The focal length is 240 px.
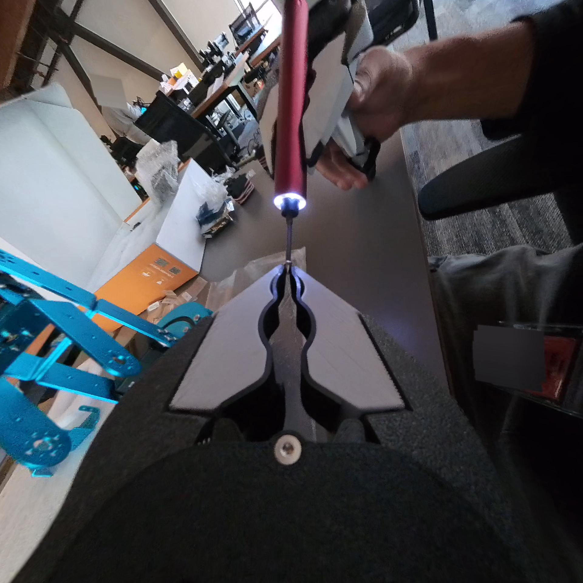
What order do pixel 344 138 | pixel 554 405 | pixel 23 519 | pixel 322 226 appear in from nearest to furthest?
pixel 344 138 → pixel 554 405 → pixel 322 226 → pixel 23 519

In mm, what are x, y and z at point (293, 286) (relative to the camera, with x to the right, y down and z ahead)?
(1, -2, 127)

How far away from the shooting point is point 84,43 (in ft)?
16.279

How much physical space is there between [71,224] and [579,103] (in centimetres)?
80.0

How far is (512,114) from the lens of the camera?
0.256 metres

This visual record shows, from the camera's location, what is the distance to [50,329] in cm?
99.3

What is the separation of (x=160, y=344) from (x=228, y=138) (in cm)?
238.3

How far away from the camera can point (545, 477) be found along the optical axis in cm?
20.8

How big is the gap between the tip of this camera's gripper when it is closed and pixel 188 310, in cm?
12.9

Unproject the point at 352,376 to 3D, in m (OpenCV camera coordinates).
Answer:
(0.018, 0.025, 0.072)

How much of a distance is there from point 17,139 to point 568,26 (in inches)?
30.68

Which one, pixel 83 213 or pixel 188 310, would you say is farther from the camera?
pixel 83 213

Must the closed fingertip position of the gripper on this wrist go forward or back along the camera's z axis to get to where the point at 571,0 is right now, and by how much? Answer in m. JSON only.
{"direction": "forward", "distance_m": 0.056}

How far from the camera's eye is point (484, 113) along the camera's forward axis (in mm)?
259

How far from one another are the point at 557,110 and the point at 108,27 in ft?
25.278

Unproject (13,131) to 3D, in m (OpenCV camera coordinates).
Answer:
(-0.504, -0.290, 0.443)

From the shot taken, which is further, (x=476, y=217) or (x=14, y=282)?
(x=476, y=217)

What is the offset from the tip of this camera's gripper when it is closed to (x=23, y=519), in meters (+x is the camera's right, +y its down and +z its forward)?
(-0.373, 0.332, 0.187)

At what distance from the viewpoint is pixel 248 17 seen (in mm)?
3375

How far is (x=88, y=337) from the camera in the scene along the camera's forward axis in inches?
5.09

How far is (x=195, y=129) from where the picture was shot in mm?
1906

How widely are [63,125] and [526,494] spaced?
0.910m

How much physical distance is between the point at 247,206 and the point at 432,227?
97.6 cm

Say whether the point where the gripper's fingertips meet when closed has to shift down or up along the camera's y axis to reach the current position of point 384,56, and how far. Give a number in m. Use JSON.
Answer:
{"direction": "up", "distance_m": 0.178}

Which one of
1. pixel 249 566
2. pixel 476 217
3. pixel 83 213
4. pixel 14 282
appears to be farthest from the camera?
pixel 476 217

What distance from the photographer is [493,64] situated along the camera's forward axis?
0.228m

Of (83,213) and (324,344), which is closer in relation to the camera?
(324,344)
